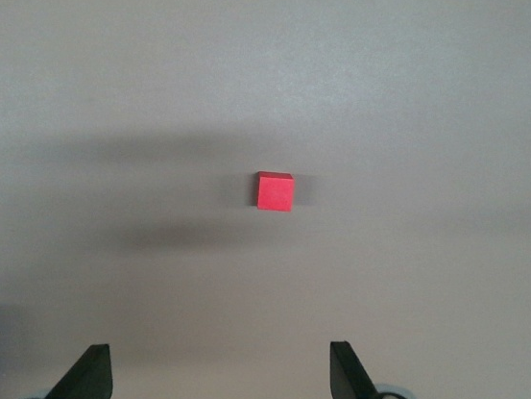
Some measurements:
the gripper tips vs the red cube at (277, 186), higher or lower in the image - lower
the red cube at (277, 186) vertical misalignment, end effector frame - 0.06 metres up
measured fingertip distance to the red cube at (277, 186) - 0.24 metres
